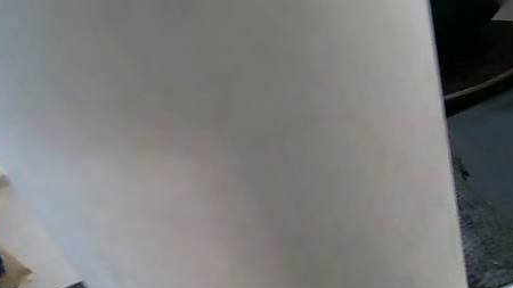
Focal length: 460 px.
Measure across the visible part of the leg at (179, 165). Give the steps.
Actual span ≈ 5.5 cm
Edges: (16, 188), (445, 130)
Apparent span = sqrt((445 - 16)^2 + (188 - 130)^2) = 433 px
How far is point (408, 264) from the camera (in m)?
0.06
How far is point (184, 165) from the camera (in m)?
0.05
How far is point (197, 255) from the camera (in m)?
0.06
